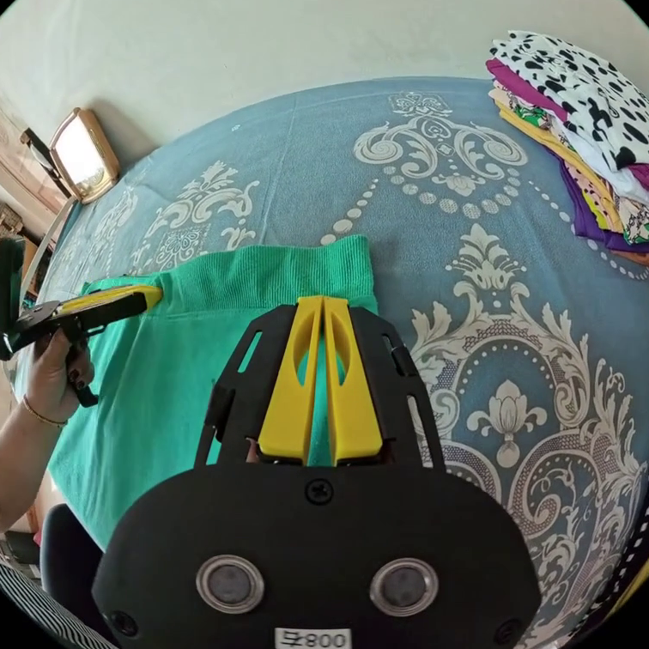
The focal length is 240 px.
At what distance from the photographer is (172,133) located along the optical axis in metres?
0.565

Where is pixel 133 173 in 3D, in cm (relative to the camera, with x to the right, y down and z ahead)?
(-69.3, -52.8, 58.8)

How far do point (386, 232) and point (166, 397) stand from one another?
293 millimetres

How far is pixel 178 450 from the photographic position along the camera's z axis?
193 millimetres

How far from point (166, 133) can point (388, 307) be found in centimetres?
96.1

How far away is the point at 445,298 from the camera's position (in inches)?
7.67

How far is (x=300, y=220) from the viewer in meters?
0.277

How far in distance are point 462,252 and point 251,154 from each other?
403 millimetres

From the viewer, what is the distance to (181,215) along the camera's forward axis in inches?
14.41

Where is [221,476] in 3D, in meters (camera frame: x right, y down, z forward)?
(-0.024, 0.037, 0.048)

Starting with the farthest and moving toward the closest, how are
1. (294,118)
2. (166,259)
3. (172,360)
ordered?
(294,118)
(166,259)
(172,360)

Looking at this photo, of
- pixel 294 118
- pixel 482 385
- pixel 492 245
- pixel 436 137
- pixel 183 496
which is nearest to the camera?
pixel 183 496

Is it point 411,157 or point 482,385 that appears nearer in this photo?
point 482,385

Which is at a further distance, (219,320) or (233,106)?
(233,106)

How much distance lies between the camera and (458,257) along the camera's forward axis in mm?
204

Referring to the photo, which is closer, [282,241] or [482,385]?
[482,385]

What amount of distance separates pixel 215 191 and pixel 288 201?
0.170 m

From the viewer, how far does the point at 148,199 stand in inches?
17.58

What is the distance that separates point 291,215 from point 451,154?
0.243 m

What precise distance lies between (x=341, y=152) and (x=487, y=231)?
0.793 ft

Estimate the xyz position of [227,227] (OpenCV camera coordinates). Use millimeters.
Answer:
(-142, -139, 313)

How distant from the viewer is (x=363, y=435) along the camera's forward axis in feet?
0.213

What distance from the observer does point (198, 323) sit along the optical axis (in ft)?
0.791
